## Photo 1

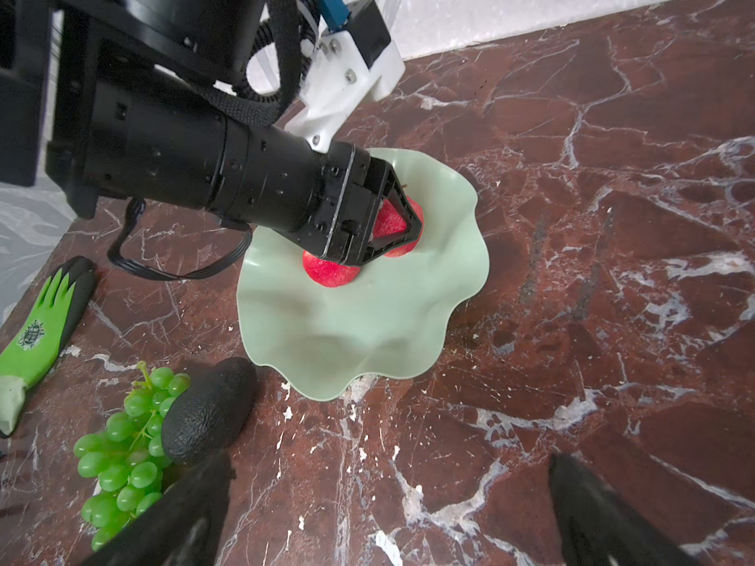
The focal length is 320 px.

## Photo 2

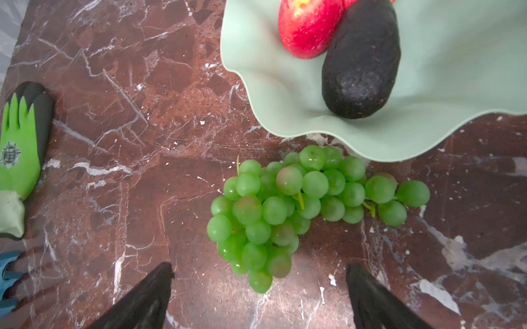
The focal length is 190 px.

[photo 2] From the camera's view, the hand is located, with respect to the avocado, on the left.
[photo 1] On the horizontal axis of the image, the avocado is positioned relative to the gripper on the left.
